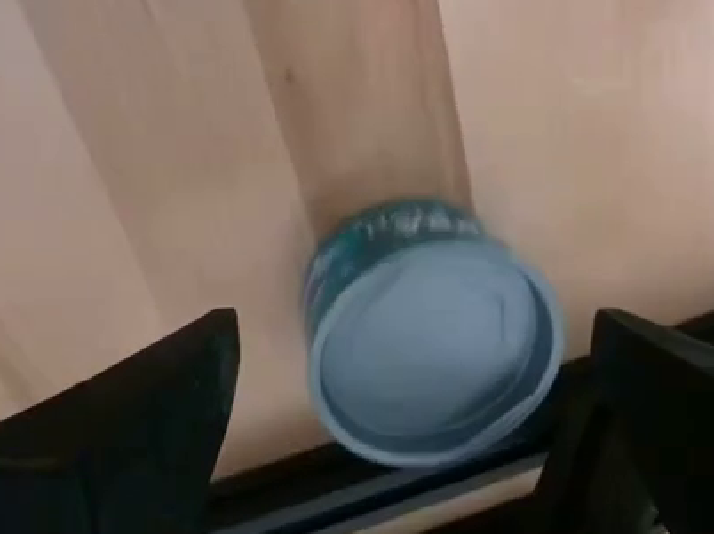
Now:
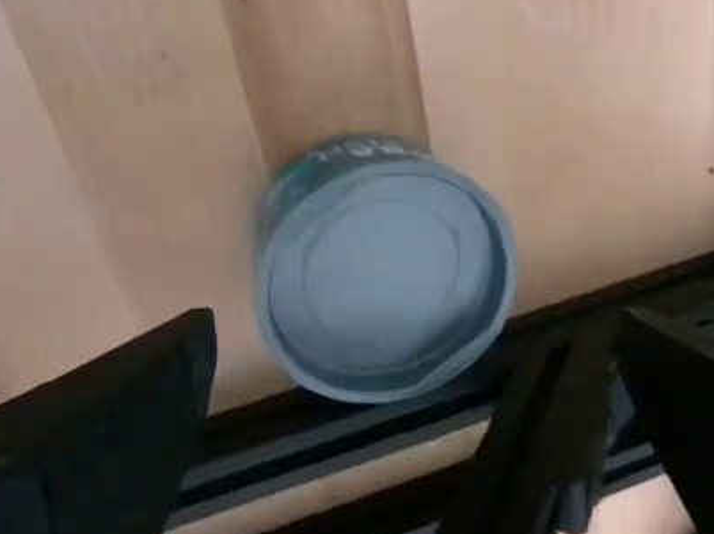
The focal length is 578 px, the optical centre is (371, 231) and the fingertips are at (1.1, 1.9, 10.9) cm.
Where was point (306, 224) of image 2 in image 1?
[355, 302]
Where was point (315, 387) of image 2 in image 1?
[364, 452]
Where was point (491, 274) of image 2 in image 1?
[536, 340]
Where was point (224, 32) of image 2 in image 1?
[271, 112]
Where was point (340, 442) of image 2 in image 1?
[383, 497]
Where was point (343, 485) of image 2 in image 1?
[386, 533]
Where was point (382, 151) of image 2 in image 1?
[428, 226]
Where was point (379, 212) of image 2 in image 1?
[425, 284]
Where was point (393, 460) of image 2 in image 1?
[439, 510]
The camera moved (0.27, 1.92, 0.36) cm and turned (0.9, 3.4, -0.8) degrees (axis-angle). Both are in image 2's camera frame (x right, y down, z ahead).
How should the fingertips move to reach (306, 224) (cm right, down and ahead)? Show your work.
Same point in image 1: (355, 302)
Lens distortion: small
Corrected for the turn = (355, 302) rotated by (-0.9, -3.4, 0.8) degrees = (319, 311)
Parallax in y = 311 - 224 = 87 px
Pixels from centre = 311 - 231 = 80 px
Depth = (focal length × move down - pixels from centre × move ahead) / parallax = (578 × 1.92 - 80 × 0.36) / 87 = (1109.76 - 28.8) / 87 = 1080.96 / 87 = 12.4 cm
Right of the camera = (x - centre x) × depth / focal length = (306 - 371) × 12.4 / 578 = -1.4 cm
Down from the camera = (y - centre y) × depth / focal length = (224 - 231) × 12.4 / 578 = -0.2 cm
Offset = (right, down, depth) - fingertips = (-1.4, -0.2, 12.4) - (1.1, 1.9, 10.9) = (-2.5, -2.1, 1.5) cm
Between the fingers? no
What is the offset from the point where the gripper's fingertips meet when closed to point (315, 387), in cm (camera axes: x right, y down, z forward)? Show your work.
Same point in image 1: (364, 452)
Lens distortion: small
Corrected for the turn = (364, 452) rotated by (-0.9, -3.4, 0.8) degrees = (326, 463)
Parallax in y = 463 - 387 = 76 px
Pixels from centre = 463 - 231 = 232 px
Depth = (focal length × move down - pixels from centre × move ahead) / parallax = (578 × 1.92 - 232 × 0.36) / 76 = (1109.76 - 83.52) / 76 = 1026.24 / 76 = 13.5 cm
Right of the camera = (x - centre x) × depth / focal length = (315 - 371) × 13.5 / 578 = -1.3 cm
Down from the camera = (y - centre y) × depth / focal length = (387 - 231) × 13.5 / 578 = 3.6 cm
Offset = (right, down, depth) - fingertips = (-1.3, 3.6, 13.5) - (1.1, 1.9, 10.9) = (-2.4, 1.7, 2.6) cm
Between the fingers? no
